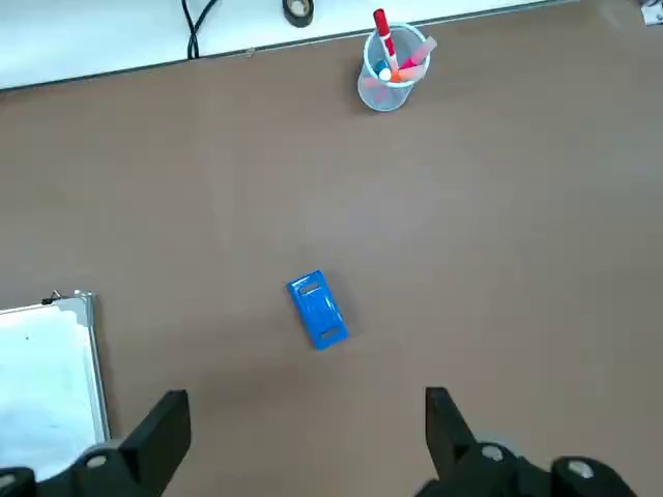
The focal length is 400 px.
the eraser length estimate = 10.9 cm.
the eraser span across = 5.5 cm.
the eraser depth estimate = 57.7 cm.
